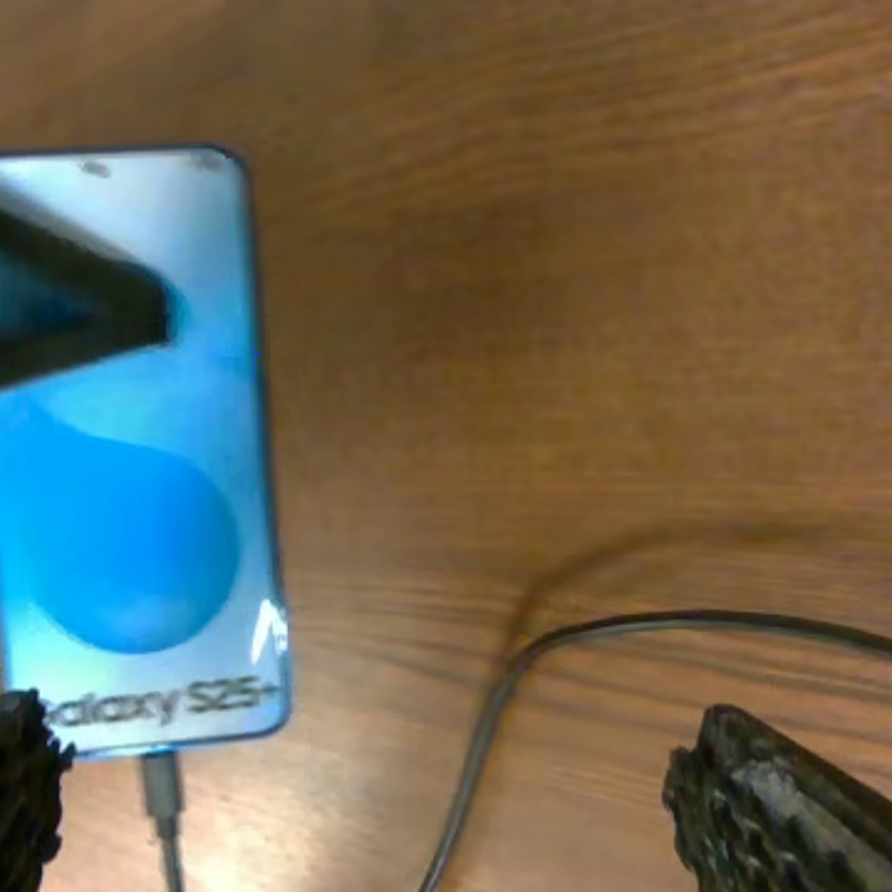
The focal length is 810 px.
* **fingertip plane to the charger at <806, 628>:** 9.9cm
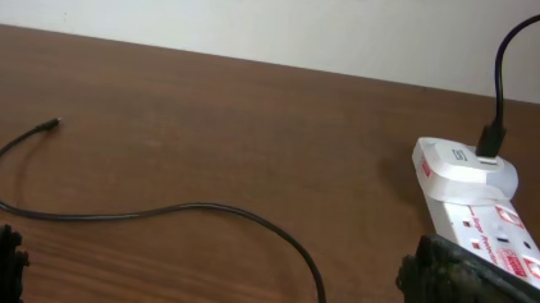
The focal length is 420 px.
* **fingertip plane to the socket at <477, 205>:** 20.0cm
